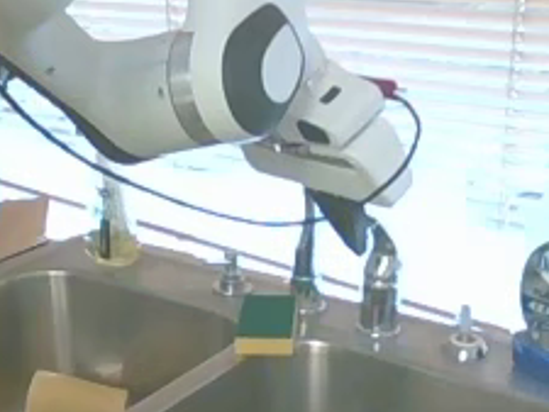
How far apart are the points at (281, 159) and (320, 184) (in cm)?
4.9
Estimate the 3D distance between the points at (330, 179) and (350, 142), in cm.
7.1
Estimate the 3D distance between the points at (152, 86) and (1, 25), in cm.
15.4
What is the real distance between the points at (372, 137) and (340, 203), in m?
0.113
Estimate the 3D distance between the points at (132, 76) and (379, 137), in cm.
21.2
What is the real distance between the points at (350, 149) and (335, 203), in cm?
12.0
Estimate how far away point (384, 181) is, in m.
0.815
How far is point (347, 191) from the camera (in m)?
0.862
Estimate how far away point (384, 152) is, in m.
0.808
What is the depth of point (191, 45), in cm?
70.7
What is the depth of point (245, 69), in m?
0.695
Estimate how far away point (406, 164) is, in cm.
82.6
